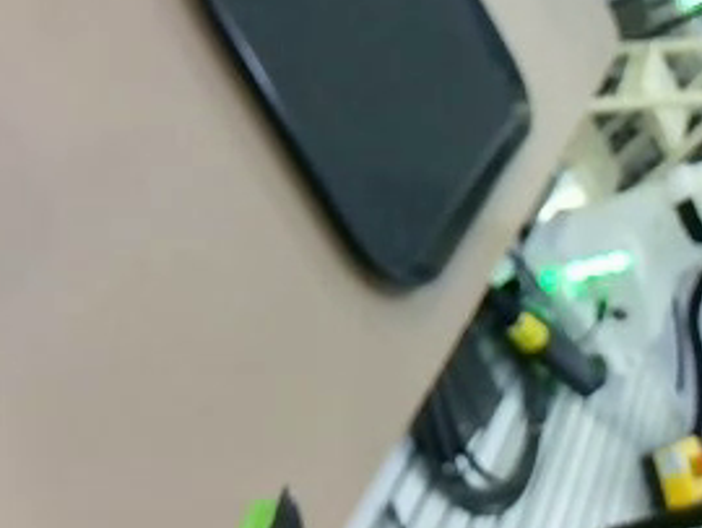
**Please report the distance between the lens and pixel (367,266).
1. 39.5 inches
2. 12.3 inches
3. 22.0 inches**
3

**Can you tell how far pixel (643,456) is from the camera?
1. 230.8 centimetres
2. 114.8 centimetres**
2

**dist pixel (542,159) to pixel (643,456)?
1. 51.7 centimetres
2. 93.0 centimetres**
1

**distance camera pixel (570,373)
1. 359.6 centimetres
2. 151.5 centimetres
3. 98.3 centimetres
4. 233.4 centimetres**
3

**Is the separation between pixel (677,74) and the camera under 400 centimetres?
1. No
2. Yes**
2

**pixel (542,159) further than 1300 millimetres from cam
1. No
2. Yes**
1

